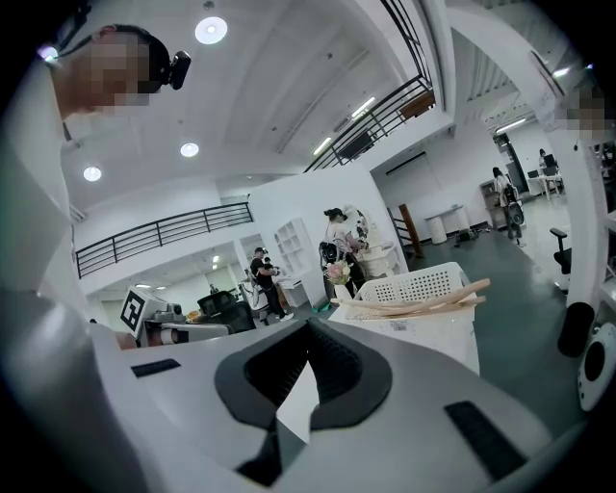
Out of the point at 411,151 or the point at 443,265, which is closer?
the point at 443,265

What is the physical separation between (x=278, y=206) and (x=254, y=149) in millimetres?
3235

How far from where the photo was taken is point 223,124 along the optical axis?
3.102 metres

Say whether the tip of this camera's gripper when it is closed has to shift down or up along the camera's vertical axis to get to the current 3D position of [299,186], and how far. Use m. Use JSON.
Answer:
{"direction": "up", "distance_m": 1.361}

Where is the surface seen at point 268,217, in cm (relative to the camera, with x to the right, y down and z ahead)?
(-117.5, -88.8, 402.1)

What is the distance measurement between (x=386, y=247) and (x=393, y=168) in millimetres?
2858

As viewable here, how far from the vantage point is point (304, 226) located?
3.140 metres

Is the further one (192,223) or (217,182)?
(217,182)

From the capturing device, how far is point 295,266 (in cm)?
347.3

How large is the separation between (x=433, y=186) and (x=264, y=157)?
5.649 metres

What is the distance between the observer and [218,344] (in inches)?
2.37

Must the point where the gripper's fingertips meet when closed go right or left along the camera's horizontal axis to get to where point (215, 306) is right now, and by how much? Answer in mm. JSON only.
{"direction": "left", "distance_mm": 764}

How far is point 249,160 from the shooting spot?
4.641m

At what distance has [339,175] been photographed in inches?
89.02

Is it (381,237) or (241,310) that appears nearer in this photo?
(241,310)

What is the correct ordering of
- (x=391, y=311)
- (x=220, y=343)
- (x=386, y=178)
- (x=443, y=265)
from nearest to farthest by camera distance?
(x=220, y=343) < (x=391, y=311) < (x=443, y=265) < (x=386, y=178)

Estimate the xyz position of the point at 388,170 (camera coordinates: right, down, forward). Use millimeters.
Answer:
(2187, -2135, 3448)

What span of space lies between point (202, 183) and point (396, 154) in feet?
18.853

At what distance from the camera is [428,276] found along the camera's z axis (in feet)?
1.401

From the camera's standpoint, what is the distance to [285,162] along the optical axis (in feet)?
17.959

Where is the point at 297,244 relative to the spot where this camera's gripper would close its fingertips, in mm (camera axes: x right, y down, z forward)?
(-243, -143, 3108)

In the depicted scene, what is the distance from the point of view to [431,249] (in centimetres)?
288.3

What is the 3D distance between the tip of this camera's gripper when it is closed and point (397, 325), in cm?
32.2

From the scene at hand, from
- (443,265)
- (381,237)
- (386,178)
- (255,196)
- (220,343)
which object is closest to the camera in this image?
(220,343)

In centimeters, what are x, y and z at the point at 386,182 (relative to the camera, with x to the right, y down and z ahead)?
(217.5, -185.2, 360.8)

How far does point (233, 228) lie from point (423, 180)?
5.827m

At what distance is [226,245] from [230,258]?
597 mm
